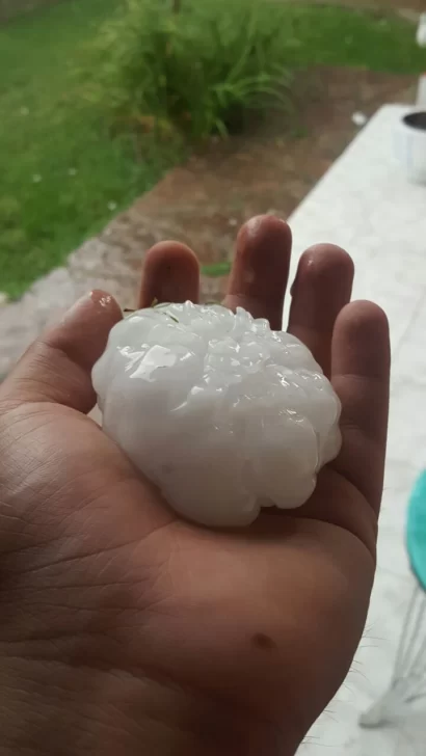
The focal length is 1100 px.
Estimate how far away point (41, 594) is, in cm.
27.4
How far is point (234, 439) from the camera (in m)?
0.290
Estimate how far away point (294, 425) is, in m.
0.293
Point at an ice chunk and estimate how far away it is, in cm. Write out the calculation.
Location: (217, 410)
Edges: (109, 342), (317, 473)
Size in pixels = sqrt((317 - 109)^2 + (473 - 342)^2) = 246 px
Actual size: about 6.6 cm
Depth = focal length * actual size / size in pixels = 1100 * 6.6 / 246 = 29.5 cm
